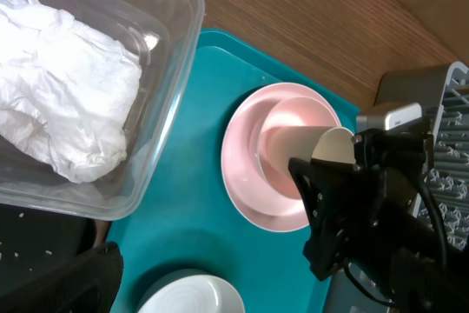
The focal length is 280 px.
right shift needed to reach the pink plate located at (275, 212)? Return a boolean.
True
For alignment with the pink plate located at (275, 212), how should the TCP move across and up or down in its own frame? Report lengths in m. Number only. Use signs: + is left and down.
(-0.02, +0.15)
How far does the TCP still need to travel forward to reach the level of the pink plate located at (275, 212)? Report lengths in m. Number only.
0.23
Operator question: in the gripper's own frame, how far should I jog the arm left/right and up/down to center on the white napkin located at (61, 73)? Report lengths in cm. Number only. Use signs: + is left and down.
(+16, -3)
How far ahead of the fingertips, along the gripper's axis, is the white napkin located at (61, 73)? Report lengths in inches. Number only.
6
